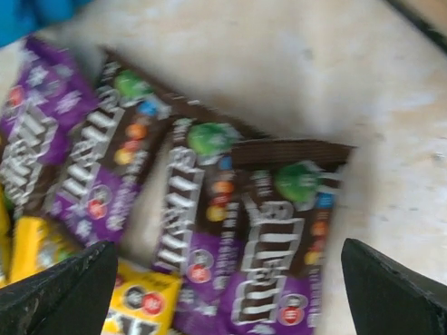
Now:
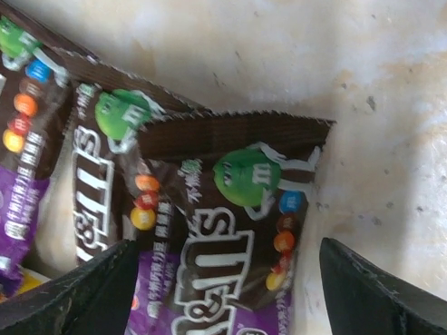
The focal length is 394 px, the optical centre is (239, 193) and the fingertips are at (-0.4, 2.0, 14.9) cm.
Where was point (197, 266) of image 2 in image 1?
[262, 242]
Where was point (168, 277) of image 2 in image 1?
[231, 257]
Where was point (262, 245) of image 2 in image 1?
[306, 229]
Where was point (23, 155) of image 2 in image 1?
[129, 167]
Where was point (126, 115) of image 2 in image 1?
[213, 140]
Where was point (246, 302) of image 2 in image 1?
[292, 272]
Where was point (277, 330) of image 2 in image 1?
[311, 298]
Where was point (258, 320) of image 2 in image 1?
[301, 287]
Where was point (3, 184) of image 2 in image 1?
[112, 188]
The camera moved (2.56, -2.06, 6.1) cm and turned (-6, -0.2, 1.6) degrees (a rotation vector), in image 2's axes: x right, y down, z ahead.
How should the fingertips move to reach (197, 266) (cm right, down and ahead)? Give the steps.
Same point in image 1: (262, 242)
Lens distortion: small
Without the rotation = (262, 242) rotated by (6, 0.2, -1.6) degrees = (264, 200)
Parallax in x = 264 − 197 = 67 px
Pixels from centre = 264 − 239 = 25 px
Depth = (focal length × move right − pixels from centre × move ahead) / parallax = (394 × 2.56 − 25 × 6.1) / 67 = (1008.64 − 152.5) / 67 = 856.14 / 67 = 12.8 cm
Right of the camera = (x − centre x) × depth / focal length = (197 − 239) × 12.8 / 394 = -1.4 cm
Down from the camera = (y − centre y) × depth / focal length = (266 − 193) × 12.8 / 394 = 2.4 cm
From the fingertips = (right, down, depth) − fingertips = (-1.4, 2.4, 12.8) − (-0.4, 2.0, 14.9) = (-1.0, 0.4, -2.1) cm
Between the fingers? maybe
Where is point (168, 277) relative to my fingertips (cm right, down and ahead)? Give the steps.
Same point in image 1: (231, 257)
Lens distortion: small
Without the rotation = (231, 257) rotated by (6, 0.2, -1.6) degrees = (234, 215)
Parallax in x = 234 − 168 = 66 px
Pixels from centre = 234 − 239 = -5 px
Depth = (focal length × move right − pixels from centre × move ahead) / parallax = (394 × 2.56 − (-5) × 6.1) / 66 = (1008.64 − (-30.5)) / 66 = 1039.14 / 66 = 15.7 cm
Right of the camera = (x − centre x) × depth / focal length = (168 − 239) × 15.7 / 394 = -2.8 cm
Down from the camera = (y − centre y) × depth / focal length = (277 − 193) × 15.7 / 394 = 3.3 cm
From the fingertips = (right, down, depth) − fingertips = (-2.8, 3.3, 15.7) − (-0.4, 2.0, 14.9) = (-2.4, 1.3, 0.8) cm
Between the fingers? maybe
